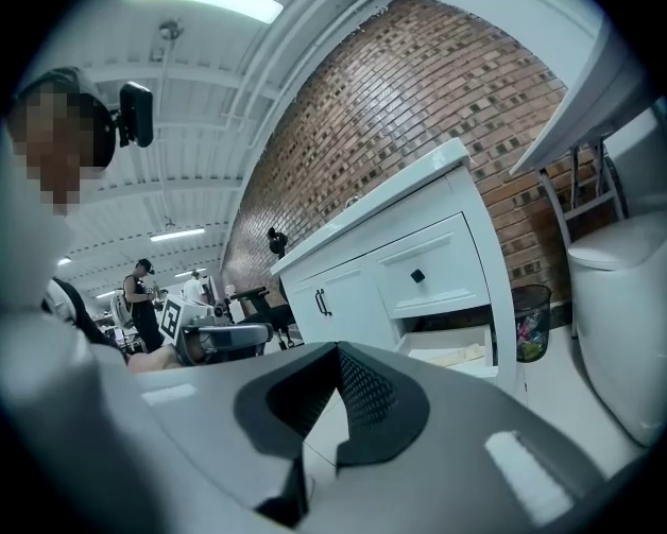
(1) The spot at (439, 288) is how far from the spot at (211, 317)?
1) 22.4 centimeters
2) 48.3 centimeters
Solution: 2
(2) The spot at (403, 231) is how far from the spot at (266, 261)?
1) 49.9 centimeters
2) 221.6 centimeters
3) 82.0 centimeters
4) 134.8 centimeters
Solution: 2
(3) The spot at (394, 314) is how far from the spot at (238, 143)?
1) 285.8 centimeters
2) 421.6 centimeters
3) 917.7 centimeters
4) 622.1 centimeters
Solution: 1
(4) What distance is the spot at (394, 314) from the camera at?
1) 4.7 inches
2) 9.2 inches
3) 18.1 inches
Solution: 3
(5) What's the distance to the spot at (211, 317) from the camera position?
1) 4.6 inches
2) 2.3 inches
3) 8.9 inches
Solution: 3
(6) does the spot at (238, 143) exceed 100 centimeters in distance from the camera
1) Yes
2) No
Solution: 1
